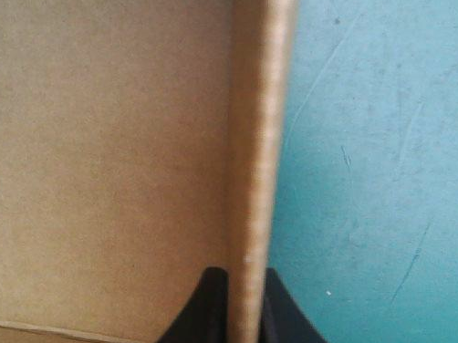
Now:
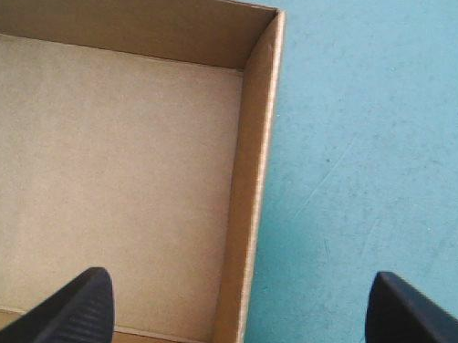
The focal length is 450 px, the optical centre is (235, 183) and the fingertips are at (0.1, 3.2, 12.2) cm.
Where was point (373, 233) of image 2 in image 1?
[414, 125]
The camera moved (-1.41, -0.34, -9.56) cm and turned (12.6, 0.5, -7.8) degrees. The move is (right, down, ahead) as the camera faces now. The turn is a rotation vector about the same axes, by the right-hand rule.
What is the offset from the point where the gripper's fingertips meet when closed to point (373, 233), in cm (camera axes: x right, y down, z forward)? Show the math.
Same point in image 1: (414, 125)
Lens distortion: small
With the camera's turn undone = (414, 125) rotated by (-12.6, -0.5, 7.8) degrees = (409, 249)
Shift in x = 409 - 373 = 36 px
Pixels from centre = 409 - 235 = 174 px
Depth = (focal length × move right - pixels from centre × move ahead) / shift = (450 × (-1.41) - 174 × (-9.56)) / 36 = (-634.5 - (-1663.44)) / 36 = 1028.94 / 36 = 28.6 cm
Right of the camera = (x - centre x) × depth / focal length = (373 - 235) × 28.6 / 450 = 8.8 cm
Down from the camera = (y - centre y) × depth / focal length = (233 - 183) × 28.6 / 450 = 3.2 cm
Offset = (right, down, depth) - fingertips = (8.8, 3.2, 28.6) - (0.1, 3.2, 12.2) = (8.7, 0.0, 16.4) cm
Would the fingertips close on that exact spot? no
